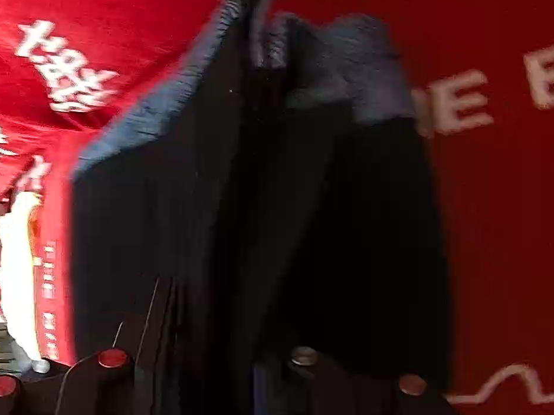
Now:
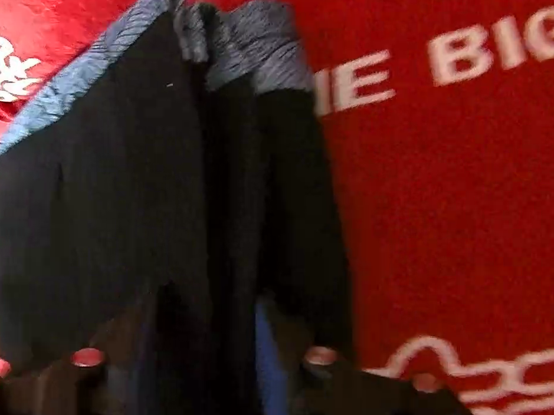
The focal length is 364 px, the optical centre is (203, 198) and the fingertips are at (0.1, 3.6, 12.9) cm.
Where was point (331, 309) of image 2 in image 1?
[426, 337]
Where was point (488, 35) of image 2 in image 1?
out of view
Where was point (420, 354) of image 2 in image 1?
[505, 381]
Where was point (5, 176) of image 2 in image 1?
[88, 190]
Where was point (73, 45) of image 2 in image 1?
[152, 58]
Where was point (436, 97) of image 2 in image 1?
[534, 122]
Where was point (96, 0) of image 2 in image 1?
[174, 12]
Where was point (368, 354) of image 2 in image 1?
[462, 382]
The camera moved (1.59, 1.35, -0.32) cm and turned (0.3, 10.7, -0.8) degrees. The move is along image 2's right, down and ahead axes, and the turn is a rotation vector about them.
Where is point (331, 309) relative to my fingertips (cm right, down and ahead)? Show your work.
Match in image 1: (426, 337)
Lens distortion: too large to triangulate
Depth ~ 12.0 cm
Right of the camera ~ 4.6 cm
Down from the camera ~ 4.0 cm
From the fingertips = (right, down, depth) - fingertips = (4.6, 4.0, 12.0) - (0.1, 3.6, 12.9) = (4.5, 0.4, -0.9) cm
Between the fingers? maybe
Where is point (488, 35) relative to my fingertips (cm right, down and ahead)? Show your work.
Match in image 1: out of view, so can't triangulate
Depth ~ 11.0 cm
Right of the camera ~ 12.4 cm
Down from the camera ~ -7.1 cm
From the fingertips = (right, down, depth) - fingertips = (12.4, -7.1, 11.0) - (0.1, 3.6, 12.9) = (12.3, -10.7, -1.9) cm
Between the fingers? no
